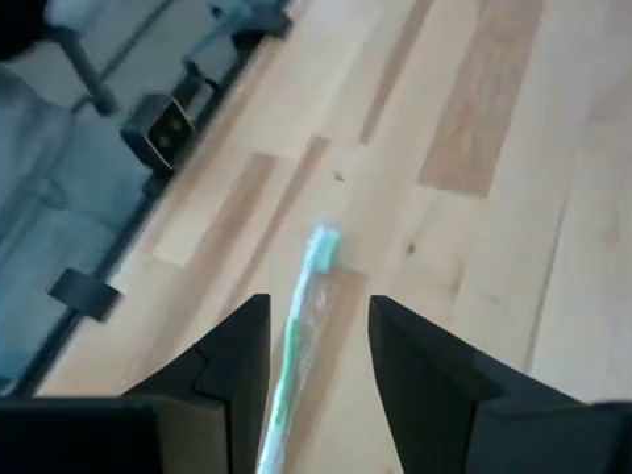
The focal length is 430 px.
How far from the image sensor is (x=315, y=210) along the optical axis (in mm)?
302

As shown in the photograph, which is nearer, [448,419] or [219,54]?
[448,419]

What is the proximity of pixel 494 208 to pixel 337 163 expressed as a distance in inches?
4.35

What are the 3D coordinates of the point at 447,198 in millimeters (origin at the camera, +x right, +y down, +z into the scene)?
(85, -26, 288)

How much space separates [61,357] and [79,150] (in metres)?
0.441

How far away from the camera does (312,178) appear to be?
1.038 ft

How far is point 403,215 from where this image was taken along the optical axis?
28.7 centimetres

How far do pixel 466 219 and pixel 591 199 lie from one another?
2.83 inches

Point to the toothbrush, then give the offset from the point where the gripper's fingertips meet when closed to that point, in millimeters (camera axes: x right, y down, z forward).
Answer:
[298,299], offset (-13, 20, 157)

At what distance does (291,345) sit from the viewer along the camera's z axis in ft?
0.822

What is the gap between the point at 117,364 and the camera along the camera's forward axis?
270mm

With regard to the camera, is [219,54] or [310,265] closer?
[310,265]

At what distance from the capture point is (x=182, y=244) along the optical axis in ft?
1.012

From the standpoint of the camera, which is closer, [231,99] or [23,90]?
[231,99]

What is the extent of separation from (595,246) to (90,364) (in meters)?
0.321

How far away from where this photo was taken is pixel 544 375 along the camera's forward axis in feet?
0.743

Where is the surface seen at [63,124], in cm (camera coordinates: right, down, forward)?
(-39.3, -17.6, 63.1)

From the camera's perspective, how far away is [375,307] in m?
0.099
